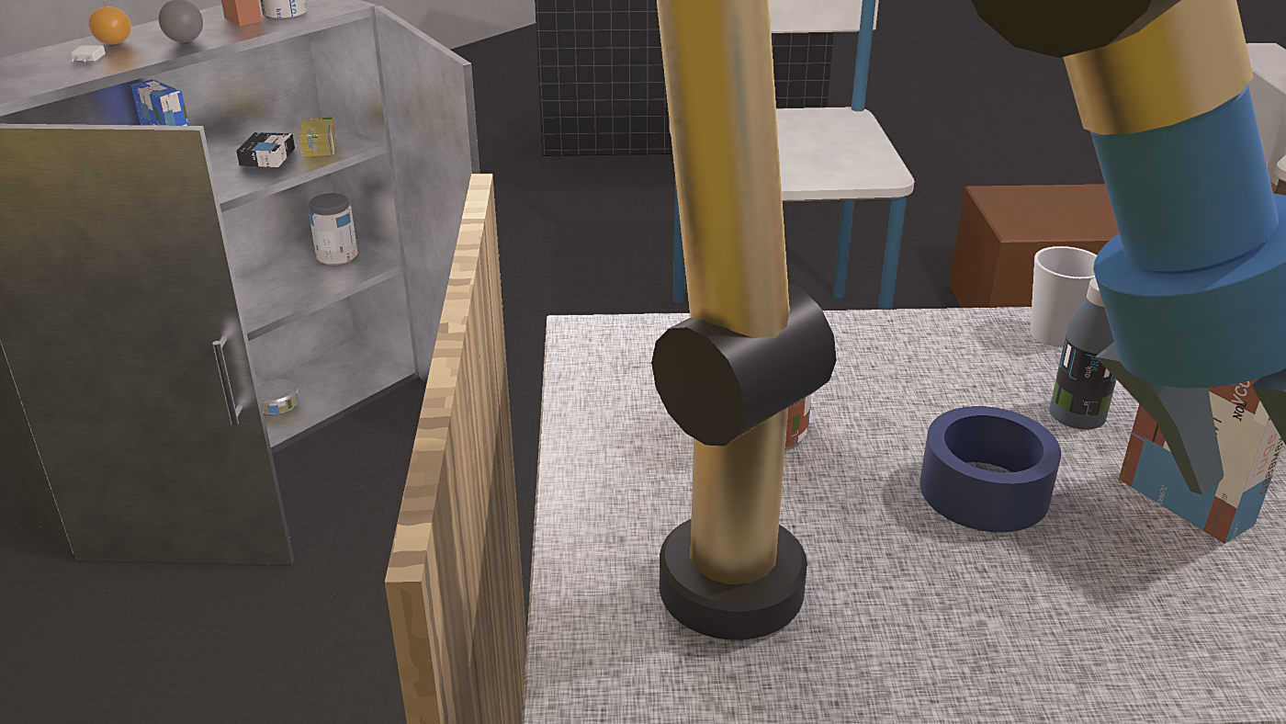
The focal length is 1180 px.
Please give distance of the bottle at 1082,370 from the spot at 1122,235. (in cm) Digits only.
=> 55.6
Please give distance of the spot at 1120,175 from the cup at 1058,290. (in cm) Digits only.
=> 68.2
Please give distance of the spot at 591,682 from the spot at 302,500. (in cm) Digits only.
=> 148.5
